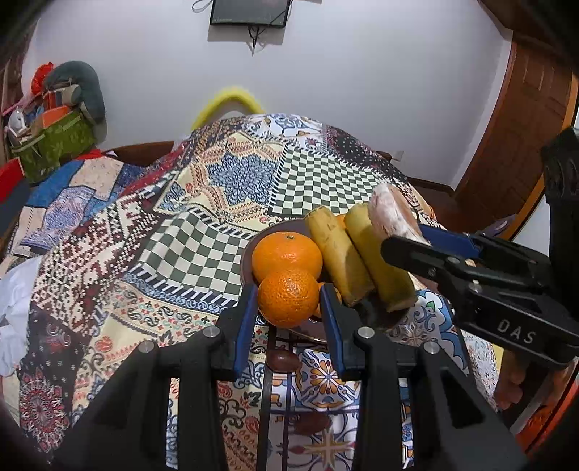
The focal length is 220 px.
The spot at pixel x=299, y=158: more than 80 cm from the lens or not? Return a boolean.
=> false
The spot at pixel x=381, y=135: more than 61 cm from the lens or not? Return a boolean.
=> true
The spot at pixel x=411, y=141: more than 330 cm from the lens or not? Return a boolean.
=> false
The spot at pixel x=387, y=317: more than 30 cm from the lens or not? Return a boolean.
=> false
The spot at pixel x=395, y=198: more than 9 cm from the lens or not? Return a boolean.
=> true
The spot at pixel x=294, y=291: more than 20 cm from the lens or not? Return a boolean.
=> false
